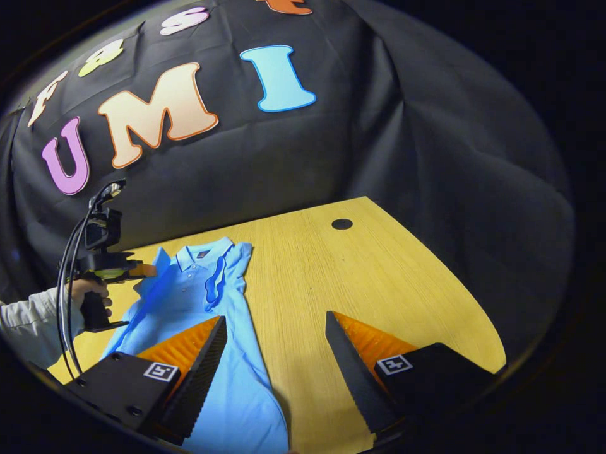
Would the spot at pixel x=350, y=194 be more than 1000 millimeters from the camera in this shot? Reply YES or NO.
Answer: NO
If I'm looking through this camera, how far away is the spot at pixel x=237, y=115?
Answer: 443 millimeters
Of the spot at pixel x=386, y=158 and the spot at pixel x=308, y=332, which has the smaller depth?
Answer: the spot at pixel x=308, y=332
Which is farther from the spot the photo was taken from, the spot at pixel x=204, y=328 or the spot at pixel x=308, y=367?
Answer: the spot at pixel x=308, y=367
